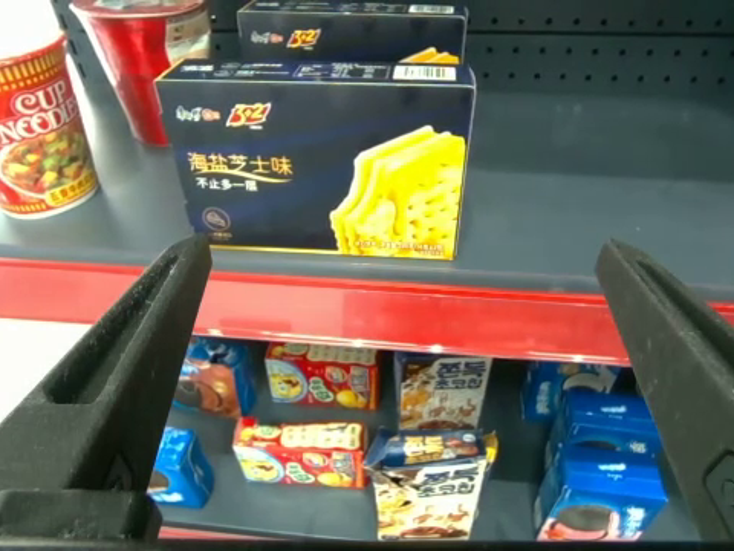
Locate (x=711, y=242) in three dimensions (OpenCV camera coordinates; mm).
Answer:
(228, -22, 328)

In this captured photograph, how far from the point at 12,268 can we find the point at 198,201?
0.458 ft

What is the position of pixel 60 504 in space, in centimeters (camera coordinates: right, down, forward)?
(-3.9, 2.9, 6.2)

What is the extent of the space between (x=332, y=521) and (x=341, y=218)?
0.456 meters

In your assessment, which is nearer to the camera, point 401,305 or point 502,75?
point 401,305

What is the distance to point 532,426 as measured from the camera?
0.701 metres

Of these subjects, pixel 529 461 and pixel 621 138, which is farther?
pixel 529 461

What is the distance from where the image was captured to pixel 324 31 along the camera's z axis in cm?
36.7

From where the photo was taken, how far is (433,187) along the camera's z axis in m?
0.294

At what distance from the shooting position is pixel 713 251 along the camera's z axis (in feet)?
1.053

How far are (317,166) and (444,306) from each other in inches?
4.54

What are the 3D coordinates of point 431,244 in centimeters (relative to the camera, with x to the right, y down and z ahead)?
(4.1, -2.0, 31.8)

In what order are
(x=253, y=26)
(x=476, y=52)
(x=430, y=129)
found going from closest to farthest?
(x=430, y=129)
(x=253, y=26)
(x=476, y=52)

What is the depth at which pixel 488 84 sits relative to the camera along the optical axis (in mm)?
550

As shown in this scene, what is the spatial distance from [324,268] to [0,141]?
22.9 cm

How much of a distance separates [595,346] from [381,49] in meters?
0.252

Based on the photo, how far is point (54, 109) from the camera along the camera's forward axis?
1.092ft

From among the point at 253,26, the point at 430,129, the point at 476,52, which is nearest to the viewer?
the point at 430,129

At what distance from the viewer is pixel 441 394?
0.646m

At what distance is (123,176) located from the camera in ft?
1.323

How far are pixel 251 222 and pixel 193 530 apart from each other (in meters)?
0.472

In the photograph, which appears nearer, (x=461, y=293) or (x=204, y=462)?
(x=461, y=293)

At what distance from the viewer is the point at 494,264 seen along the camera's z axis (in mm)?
315
